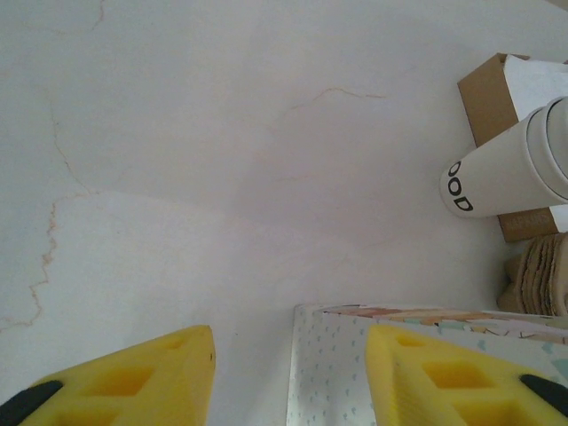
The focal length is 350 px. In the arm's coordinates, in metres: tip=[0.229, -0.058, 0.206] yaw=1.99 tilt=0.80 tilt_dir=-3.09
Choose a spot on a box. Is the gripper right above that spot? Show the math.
Box: pixel (485, 97)
Where the gripper would land: (202, 325)
Error right in the image ≈ 0.298 m
Error up in the image ≈ 0.244 m
Image right, in the arm's axes = (cos(yaw), sin(yaw)) = (cos(1.99), sin(1.99)) = (-0.407, 0.913)
Image up, in the arm's axes = (-sin(yaw), cos(yaw)) = (-0.913, -0.407)
Move = error right * image right + error up * image up = 0.298 * (-0.407, 0.913) + 0.244 * (-0.913, -0.407) = (-0.344, 0.173) m
New position = tip + move = (0.229, -0.058) + (-0.344, 0.173) = (-0.115, 0.115) m
Length of the move = sqrt((-0.344)^2 + 0.173^2) = 0.385 m
Lined up (within 0.02 m)? 0.385 >= 0.02, so no
